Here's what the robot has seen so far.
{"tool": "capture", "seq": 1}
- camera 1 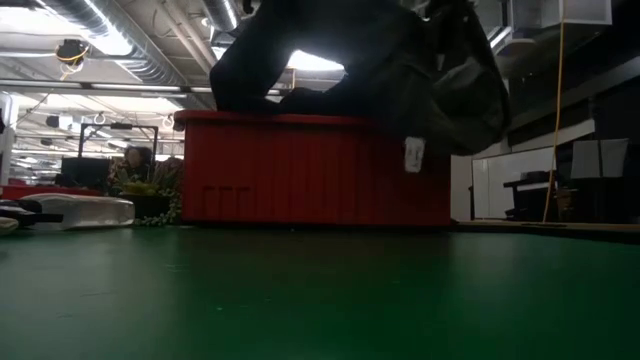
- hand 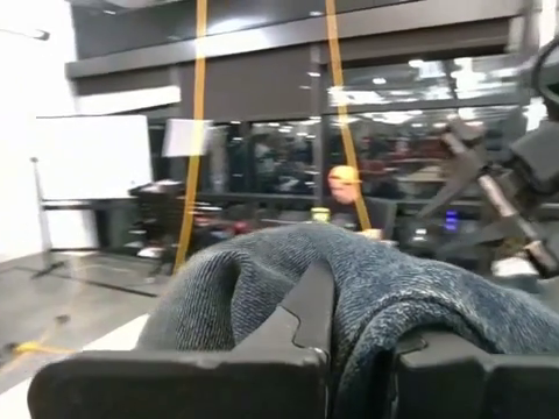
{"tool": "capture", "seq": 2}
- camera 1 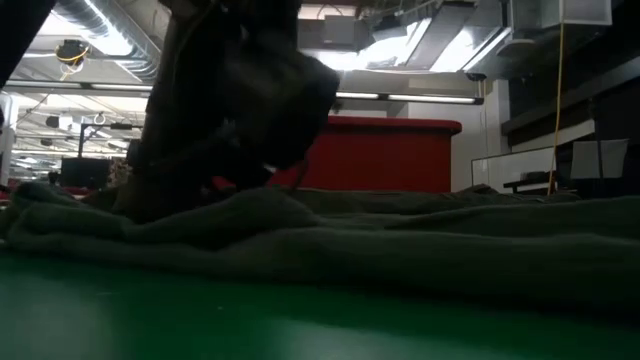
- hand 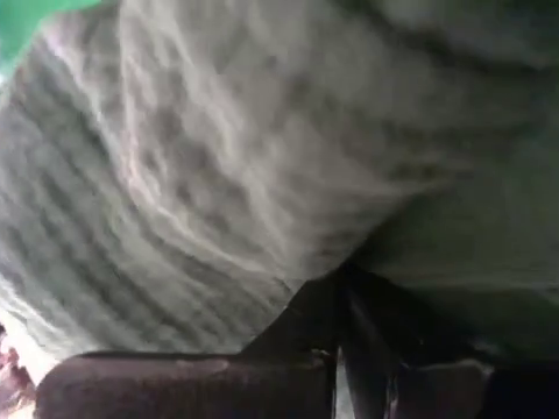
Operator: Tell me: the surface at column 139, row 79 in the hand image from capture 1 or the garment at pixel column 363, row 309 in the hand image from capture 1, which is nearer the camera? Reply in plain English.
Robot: Of the garment at pixel column 363, row 309 in the hand image from capture 1 and the surface at column 139, row 79 in the hand image from capture 1, the one nearer the lens is the garment at pixel column 363, row 309 in the hand image from capture 1.
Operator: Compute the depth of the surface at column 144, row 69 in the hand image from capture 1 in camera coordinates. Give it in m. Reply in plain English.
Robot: Looking through the camera, the surface at column 144, row 69 in the hand image from capture 1 is about 4.36m away.
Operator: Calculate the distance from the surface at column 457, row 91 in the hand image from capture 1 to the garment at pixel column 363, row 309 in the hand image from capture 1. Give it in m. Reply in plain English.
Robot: Going straight from the surface at column 457, row 91 in the hand image from capture 1 to the garment at pixel column 363, row 309 in the hand image from capture 1 covers 3.69m.
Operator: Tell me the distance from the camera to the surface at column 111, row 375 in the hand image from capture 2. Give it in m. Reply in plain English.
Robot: The distance between the lens and the surface at column 111, row 375 in the hand image from capture 2 is 0.04m.
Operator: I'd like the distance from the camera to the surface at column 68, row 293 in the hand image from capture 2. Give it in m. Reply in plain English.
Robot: The estimated depth of the surface at column 68, row 293 in the hand image from capture 2 from the camera is 0.13m.
